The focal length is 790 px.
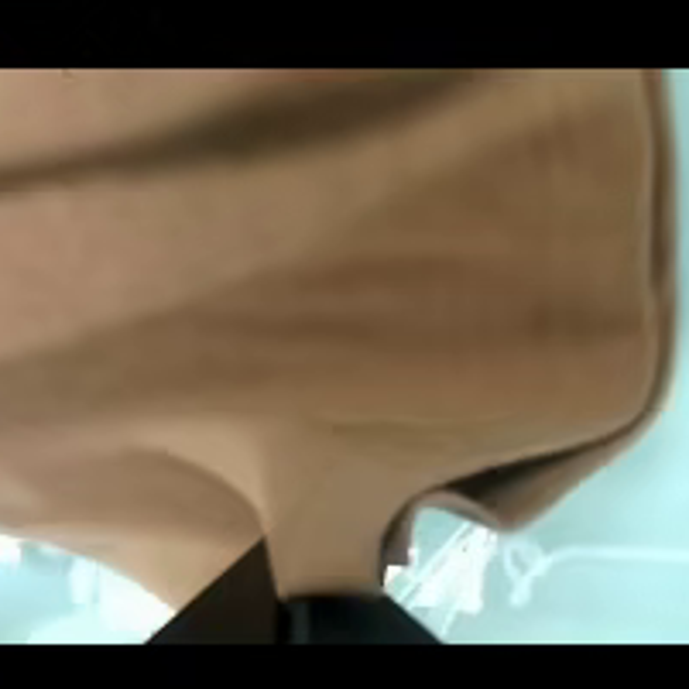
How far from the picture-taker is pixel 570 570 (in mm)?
212

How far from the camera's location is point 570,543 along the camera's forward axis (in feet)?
0.686

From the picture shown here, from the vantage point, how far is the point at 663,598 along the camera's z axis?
19.9 cm

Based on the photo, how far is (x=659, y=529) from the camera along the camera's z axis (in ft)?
0.636

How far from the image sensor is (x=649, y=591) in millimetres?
200

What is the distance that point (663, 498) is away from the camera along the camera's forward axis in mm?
191
